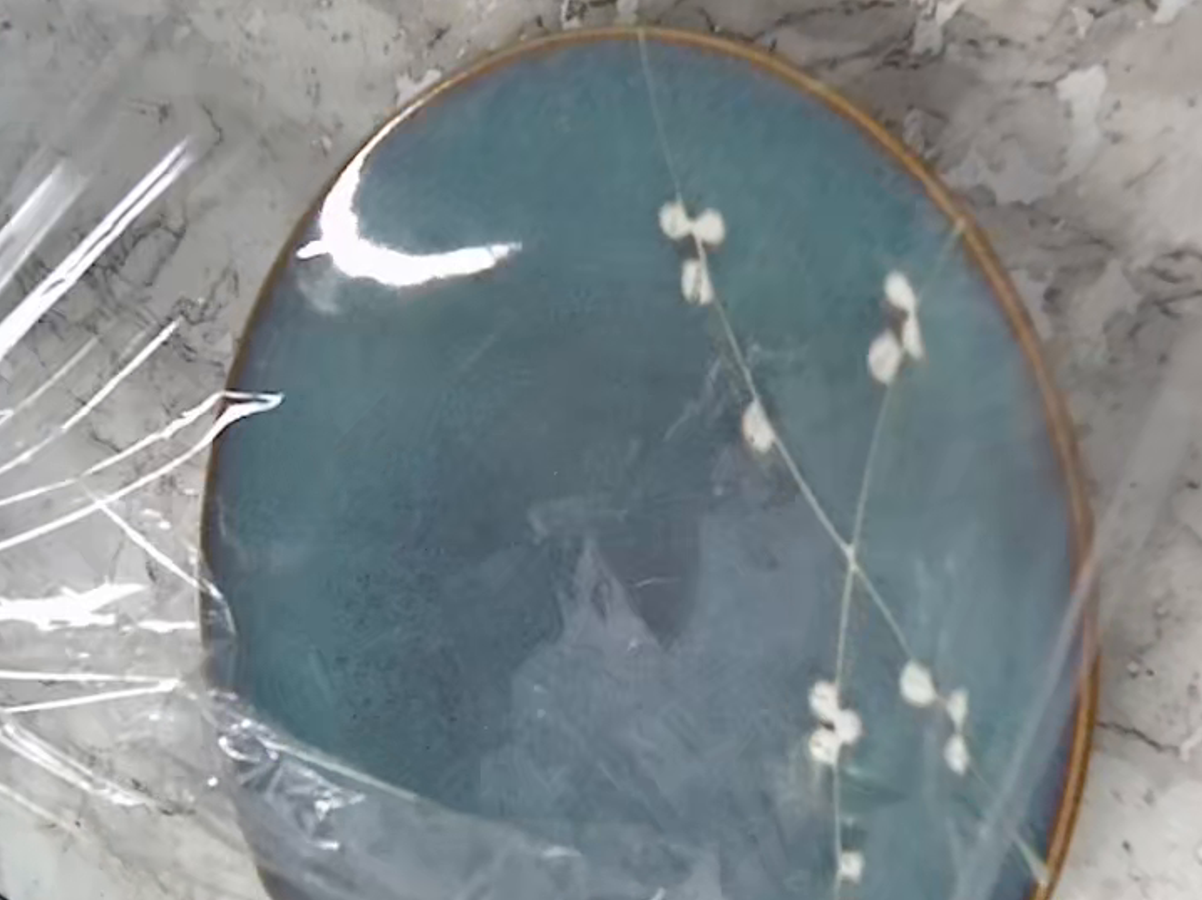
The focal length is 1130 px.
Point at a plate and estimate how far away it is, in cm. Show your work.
Position in the image: (638, 337)
Opposite edges: (307, 215), (1071, 822)
Span in pixels = √((1071 - 307)² + (822 - 215)²) = 976 px
Actual span ≈ 19.9 cm
Depth = focal length · actual span / span in pixels = 1130 · 19.9 / 976 = 23.0 cm
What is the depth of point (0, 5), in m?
0.379
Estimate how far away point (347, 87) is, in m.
0.298
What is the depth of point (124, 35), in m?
0.345
